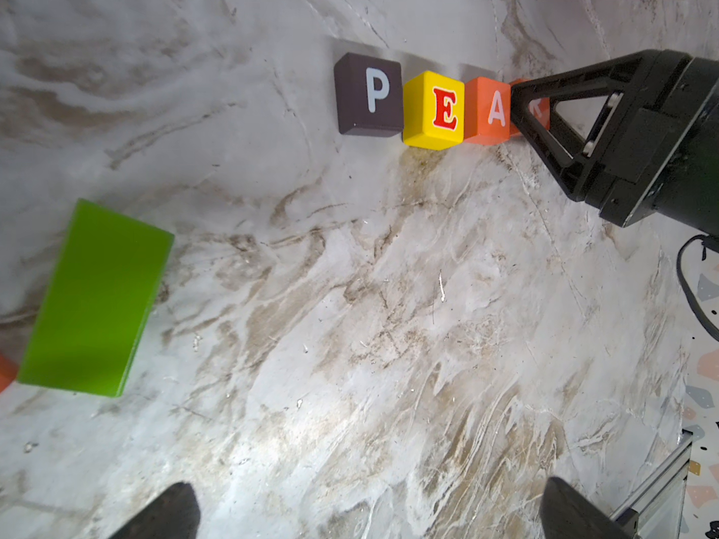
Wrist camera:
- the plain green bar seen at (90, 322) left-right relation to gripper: left
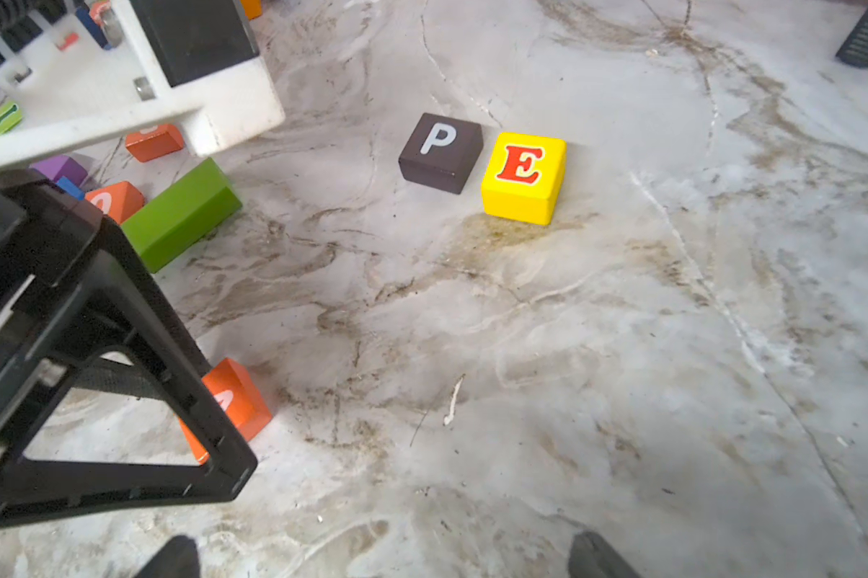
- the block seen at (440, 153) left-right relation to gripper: right
